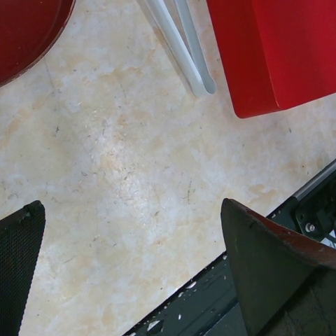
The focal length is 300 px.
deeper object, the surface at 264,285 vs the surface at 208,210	the surface at 208,210
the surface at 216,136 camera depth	39.7 centimetres
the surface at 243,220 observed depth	12.3 centimetres
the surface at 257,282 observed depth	11.0 centimetres
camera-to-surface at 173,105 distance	36.5 centimetres
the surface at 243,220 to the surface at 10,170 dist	23.4 centimetres
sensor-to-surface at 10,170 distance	27.3 centimetres
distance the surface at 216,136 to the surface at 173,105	7.2 centimetres
